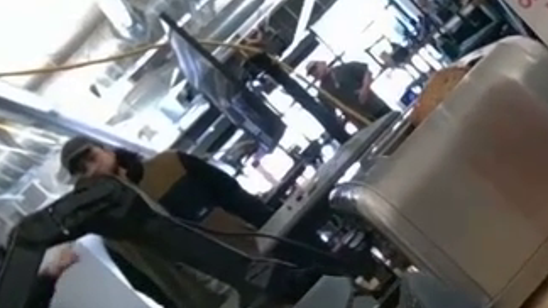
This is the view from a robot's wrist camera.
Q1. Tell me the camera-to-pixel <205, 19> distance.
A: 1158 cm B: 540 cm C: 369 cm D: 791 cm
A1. B

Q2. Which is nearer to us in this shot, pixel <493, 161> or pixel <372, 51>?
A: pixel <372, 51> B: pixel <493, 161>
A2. B

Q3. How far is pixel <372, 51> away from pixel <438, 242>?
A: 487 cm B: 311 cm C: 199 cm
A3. A

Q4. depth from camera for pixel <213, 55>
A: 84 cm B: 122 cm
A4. B

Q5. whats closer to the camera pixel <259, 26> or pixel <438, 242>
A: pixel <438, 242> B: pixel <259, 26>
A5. A

